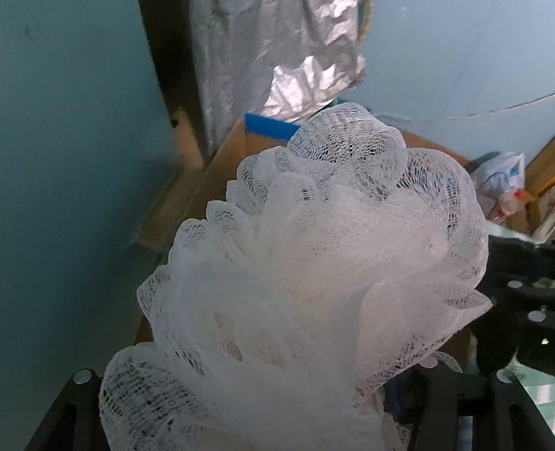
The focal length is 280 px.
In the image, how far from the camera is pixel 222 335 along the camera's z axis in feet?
0.239

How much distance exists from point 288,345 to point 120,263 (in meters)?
0.235

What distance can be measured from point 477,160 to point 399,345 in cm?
160.7

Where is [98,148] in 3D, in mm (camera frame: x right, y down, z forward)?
(-135, -58, 173)

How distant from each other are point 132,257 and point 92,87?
0.175m

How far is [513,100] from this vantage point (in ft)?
2.722

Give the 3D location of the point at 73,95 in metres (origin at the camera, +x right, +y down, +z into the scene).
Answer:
(-0.132, -0.084, 0.131)

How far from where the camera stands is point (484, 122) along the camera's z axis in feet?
3.334

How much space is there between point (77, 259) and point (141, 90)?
145 mm

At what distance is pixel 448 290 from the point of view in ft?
0.238

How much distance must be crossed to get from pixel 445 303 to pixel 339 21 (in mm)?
440

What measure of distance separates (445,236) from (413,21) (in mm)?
1165

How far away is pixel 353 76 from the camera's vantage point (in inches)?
17.51

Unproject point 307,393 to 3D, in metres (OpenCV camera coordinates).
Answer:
(0.007, 0.044, 0.064)

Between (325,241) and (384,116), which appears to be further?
(384,116)

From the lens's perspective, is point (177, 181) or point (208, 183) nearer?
point (208, 183)

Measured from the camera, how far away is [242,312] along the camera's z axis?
0.076 m

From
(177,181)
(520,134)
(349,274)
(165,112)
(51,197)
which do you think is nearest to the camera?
(349,274)

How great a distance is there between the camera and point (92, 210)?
0.617 ft

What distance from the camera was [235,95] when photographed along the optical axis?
0.960ft

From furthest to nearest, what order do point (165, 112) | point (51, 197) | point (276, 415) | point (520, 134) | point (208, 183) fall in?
1. point (520, 134)
2. point (165, 112)
3. point (208, 183)
4. point (51, 197)
5. point (276, 415)

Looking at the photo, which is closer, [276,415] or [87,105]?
[276,415]

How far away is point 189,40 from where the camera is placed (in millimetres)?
193
